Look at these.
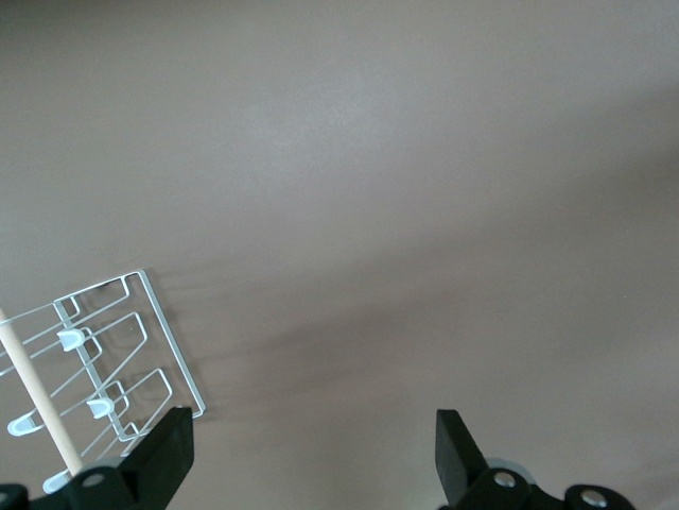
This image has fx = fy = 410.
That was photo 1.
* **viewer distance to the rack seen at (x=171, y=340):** 58 centimetres
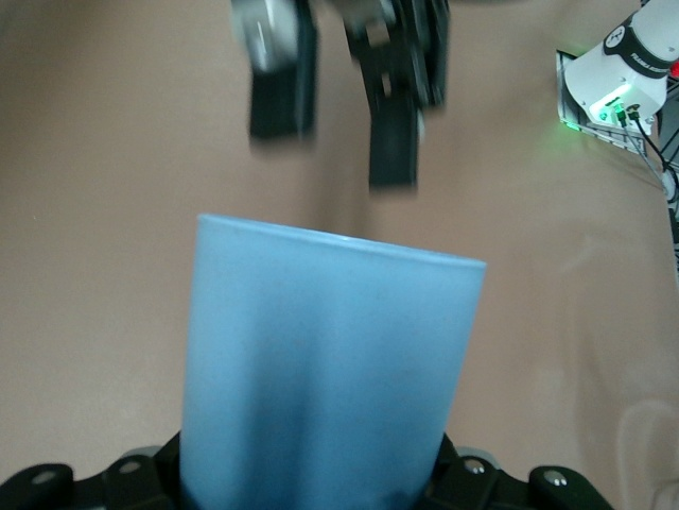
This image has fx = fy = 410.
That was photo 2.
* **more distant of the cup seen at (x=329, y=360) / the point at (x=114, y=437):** the point at (x=114, y=437)
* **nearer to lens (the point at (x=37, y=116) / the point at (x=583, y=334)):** the point at (x=37, y=116)
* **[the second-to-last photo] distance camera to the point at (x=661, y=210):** 56 centimetres
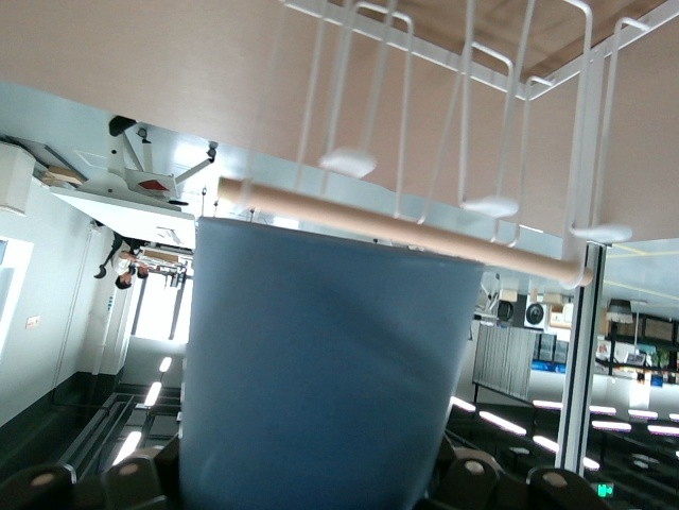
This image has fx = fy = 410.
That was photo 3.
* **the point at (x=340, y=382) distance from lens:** 9 centimetres
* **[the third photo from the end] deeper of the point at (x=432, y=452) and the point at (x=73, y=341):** the point at (x=432, y=452)
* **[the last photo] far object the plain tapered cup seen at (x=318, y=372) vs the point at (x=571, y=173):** the point at (x=571, y=173)
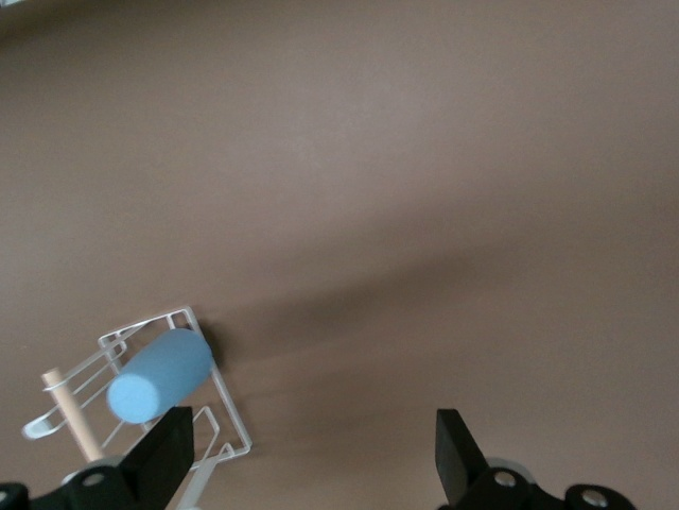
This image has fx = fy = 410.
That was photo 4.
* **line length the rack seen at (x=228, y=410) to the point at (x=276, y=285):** 20 centimetres
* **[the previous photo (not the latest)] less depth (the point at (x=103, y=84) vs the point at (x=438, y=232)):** the point at (x=438, y=232)
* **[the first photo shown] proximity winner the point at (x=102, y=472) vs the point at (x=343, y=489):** the point at (x=102, y=472)
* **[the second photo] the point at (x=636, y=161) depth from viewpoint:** 84 centimetres
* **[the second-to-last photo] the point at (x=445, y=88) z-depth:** 38 centimetres
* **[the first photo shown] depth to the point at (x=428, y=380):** 60 centimetres
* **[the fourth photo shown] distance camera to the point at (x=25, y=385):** 59 centimetres
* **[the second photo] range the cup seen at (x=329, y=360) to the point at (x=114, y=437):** 46 centimetres
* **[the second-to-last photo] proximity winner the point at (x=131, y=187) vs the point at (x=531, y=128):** the point at (x=531, y=128)
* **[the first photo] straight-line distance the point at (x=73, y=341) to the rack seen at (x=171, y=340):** 17 centimetres
